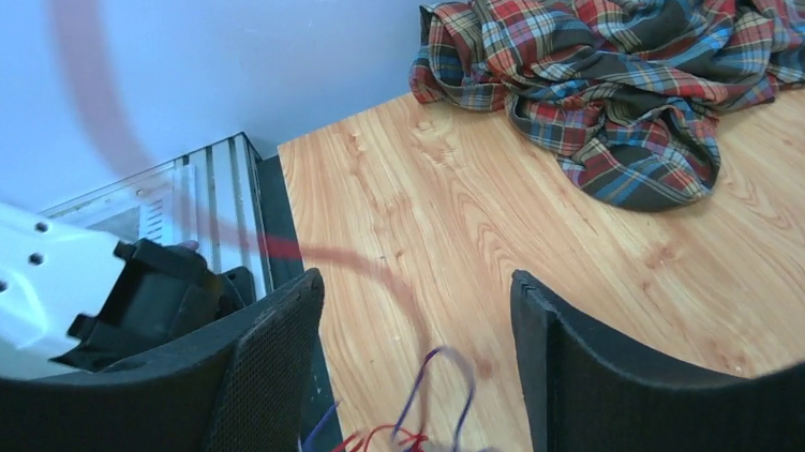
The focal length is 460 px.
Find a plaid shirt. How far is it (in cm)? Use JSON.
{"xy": [615, 63], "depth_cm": 40.8}
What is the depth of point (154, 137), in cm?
53.8
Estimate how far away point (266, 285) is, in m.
0.43
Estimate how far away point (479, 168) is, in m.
0.47
